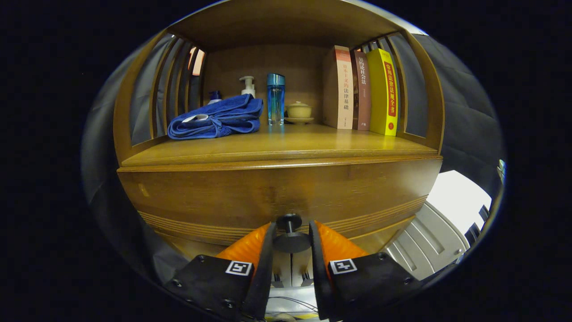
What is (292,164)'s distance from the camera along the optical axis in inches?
4.98

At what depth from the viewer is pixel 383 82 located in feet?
0.748

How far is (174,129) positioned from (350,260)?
1.073ft

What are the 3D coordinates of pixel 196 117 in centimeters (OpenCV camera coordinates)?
(-16.4, -9.9, 20.7)

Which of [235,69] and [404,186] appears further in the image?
[235,69]

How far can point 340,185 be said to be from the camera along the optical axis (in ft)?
0.453

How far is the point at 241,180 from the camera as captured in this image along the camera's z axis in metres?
0.124

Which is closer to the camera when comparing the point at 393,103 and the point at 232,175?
the point at 232,175

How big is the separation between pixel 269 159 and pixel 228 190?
5.1 cm

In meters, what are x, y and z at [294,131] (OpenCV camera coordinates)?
(0.009, -0.077, 0.268)

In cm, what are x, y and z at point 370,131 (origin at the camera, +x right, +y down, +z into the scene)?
(19.8, -9.9, 31.1)

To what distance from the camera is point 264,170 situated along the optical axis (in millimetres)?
123

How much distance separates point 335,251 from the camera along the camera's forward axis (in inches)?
3.33

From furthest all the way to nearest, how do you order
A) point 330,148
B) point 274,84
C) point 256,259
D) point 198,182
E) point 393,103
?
point 274,84
point 393,103
point 330,148
point 198,182
point 256,259

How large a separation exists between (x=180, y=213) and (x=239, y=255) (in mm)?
107

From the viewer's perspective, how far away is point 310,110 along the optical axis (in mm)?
387

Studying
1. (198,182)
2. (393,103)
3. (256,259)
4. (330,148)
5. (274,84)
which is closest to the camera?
(256,259)

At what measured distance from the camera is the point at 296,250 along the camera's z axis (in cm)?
11.7

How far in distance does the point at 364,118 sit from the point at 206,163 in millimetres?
356

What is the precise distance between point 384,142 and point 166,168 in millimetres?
292

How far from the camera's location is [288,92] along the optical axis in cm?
41.9

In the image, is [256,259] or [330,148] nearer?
[256,259]

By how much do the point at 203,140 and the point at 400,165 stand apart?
28.3 centimetres
